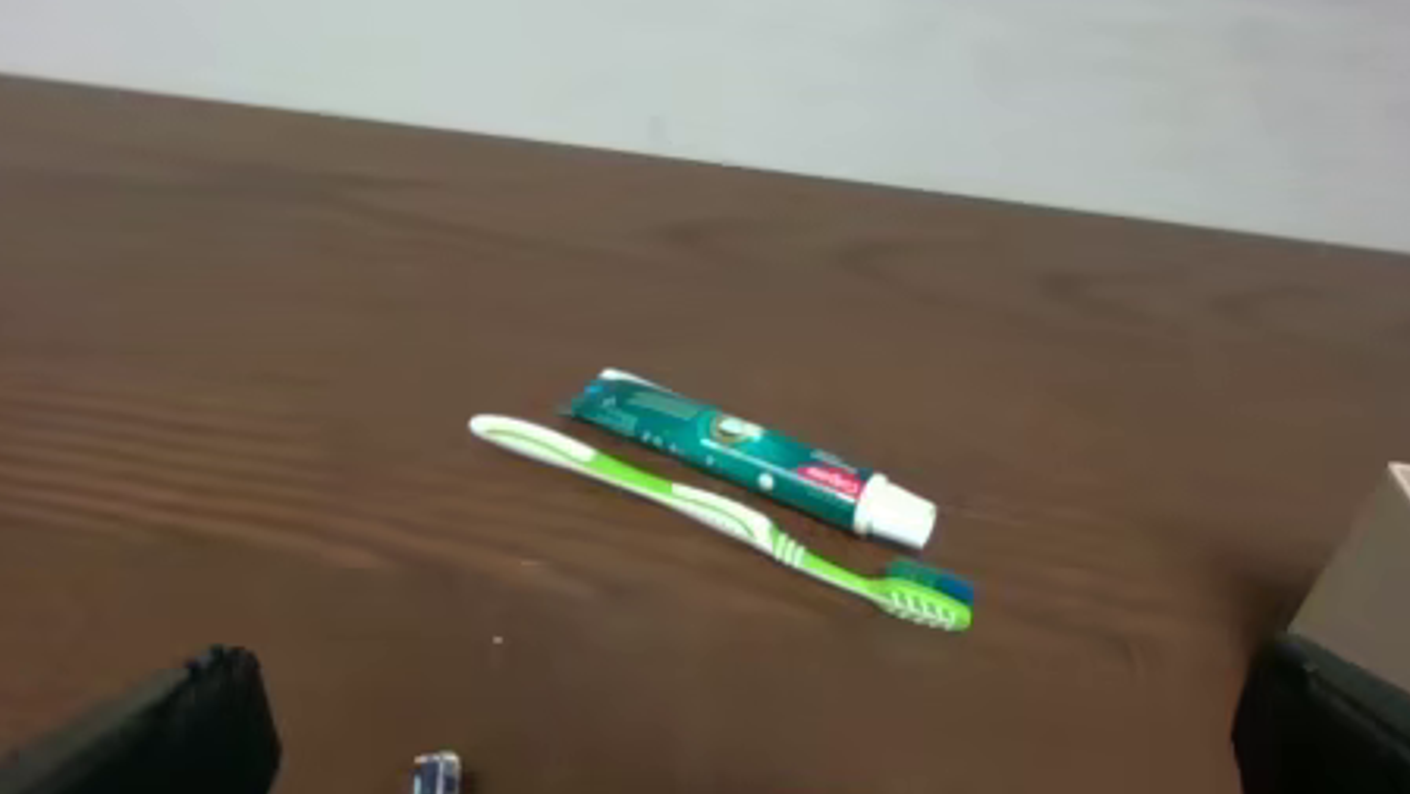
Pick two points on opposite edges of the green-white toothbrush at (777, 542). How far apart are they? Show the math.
Physical span ≈ 18.3 cm
Edge pixels: (473, 431), (972, 613)
Apparent span = sqrt((972 - 473)^2 + (613 - 431)^2) = 531 px
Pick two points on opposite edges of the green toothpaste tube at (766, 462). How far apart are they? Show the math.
Physical span ≈ 13.9 cm
Edge pixels: (586, 391), (930, 528)
Apparent span = sqrt((930 - 586)^2 + (528 - 391)^2) = 370 px
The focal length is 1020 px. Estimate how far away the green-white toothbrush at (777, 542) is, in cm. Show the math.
Distance from the camera = focal length * physical span / apparent span = 1020 * 18.3 / 531 = 35.2 cm
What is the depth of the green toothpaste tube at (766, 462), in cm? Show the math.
Distance from the camera = focal length * physical span / apparent span = 1020 * 13.9 / 370 = 38.3 cm
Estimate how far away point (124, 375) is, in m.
0.384
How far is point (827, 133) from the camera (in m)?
0.605
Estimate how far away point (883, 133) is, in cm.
60.2
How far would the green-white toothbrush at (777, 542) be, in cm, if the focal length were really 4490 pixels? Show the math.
Distance from the camera = focal length * physical span / apparent span = 4490 * 18.3 / 531 = 154.7 cm
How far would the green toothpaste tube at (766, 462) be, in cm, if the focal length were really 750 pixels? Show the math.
Distance from the camera = focal length * physical span / apparent span = 750 * 13.9 / 370 = 28.2 cm
